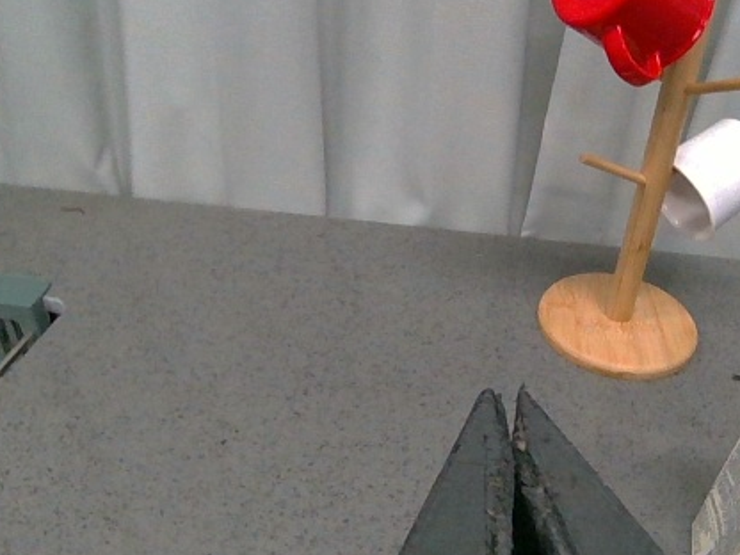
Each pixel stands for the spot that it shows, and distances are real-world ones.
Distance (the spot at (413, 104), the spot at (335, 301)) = 19.4 cm
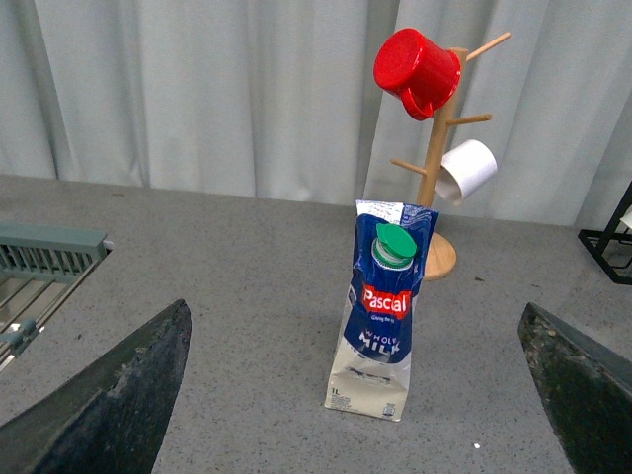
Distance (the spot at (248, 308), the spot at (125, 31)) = 47.4 cm
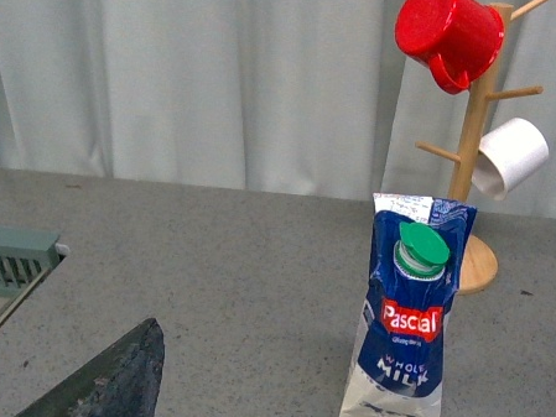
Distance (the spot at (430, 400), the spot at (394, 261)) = 9.7 cm
